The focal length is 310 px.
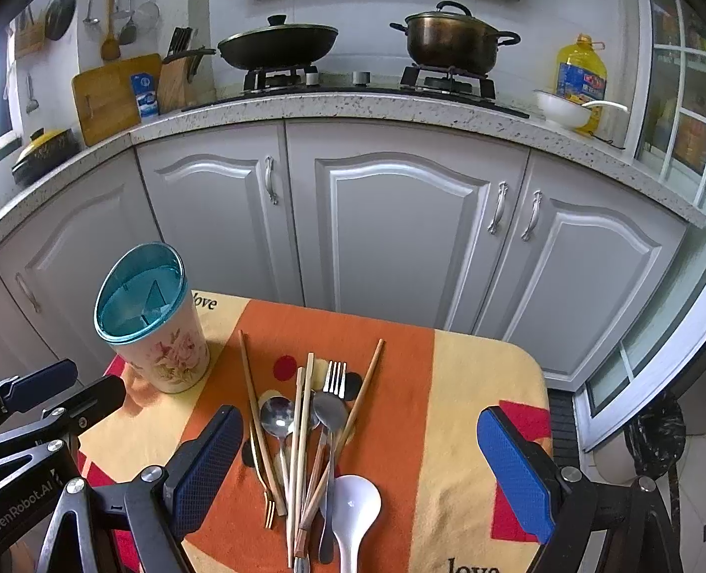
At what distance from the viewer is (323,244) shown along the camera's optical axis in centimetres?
68.2

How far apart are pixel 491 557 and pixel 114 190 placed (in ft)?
3.20

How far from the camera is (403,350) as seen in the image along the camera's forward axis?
0.36 meters

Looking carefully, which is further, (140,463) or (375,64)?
(375,64)

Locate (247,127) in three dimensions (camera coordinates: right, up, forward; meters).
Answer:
(-0.208, 0.325, 0.531)

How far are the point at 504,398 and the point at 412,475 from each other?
0.14m

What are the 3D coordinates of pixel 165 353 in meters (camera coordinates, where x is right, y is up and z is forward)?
(-0.192, -0.063, 0.265)

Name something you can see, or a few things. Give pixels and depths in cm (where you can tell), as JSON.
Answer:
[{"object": "fork", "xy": [335, 378], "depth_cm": 33.1}, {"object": "white ladle", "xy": [355, 507], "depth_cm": 21.8}, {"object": "teal-rimmed holder", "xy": [153, 321]}]

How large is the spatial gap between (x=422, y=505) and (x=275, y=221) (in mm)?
616

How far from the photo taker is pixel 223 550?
181mm

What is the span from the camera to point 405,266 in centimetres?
66.5

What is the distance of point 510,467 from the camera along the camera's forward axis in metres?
0.08

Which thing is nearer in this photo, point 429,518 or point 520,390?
point 429,518

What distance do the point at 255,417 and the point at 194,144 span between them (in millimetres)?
602

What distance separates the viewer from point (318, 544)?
194mm

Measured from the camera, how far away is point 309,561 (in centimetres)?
18.1

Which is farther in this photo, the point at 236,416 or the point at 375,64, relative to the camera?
the point at 375,64

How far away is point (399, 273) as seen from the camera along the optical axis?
681 millimetres
